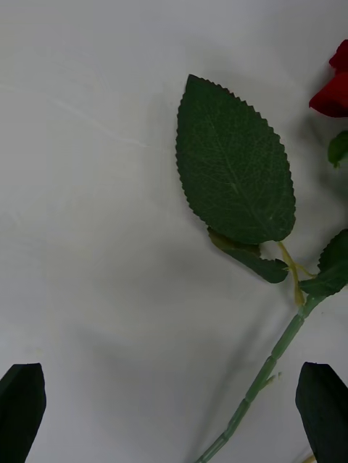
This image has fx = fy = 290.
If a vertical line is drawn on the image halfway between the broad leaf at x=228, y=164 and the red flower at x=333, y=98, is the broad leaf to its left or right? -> left
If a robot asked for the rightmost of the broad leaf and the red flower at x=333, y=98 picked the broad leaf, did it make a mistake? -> yes
